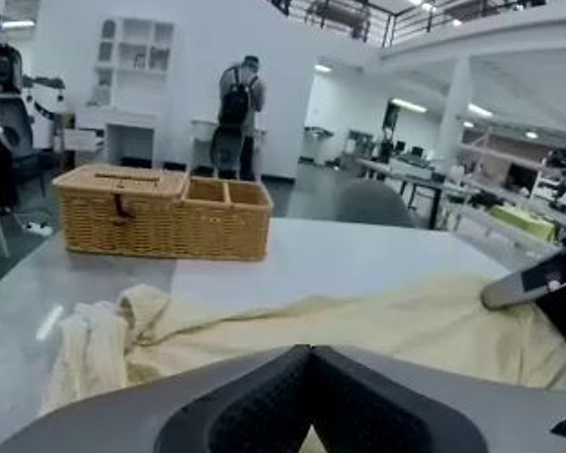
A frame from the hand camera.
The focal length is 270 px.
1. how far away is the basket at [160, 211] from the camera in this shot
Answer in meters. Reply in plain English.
0.36 metres, roughly.
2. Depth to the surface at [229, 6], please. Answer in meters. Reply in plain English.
Roughly 2.93 metres from the viewpoint.
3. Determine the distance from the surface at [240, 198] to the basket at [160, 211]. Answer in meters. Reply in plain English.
approx 0.17 metres
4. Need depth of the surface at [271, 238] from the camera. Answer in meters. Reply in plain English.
The depth is 0.51 metres.
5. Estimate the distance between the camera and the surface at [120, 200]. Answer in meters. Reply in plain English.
0.34 metres or so.
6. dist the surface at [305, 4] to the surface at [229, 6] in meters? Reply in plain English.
Roughly 2.90 metres in a straight line.
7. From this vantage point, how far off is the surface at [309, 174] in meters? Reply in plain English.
Close to 5.08 metres.
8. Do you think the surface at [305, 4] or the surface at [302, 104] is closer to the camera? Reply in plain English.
The surface at [302, 104], I think.
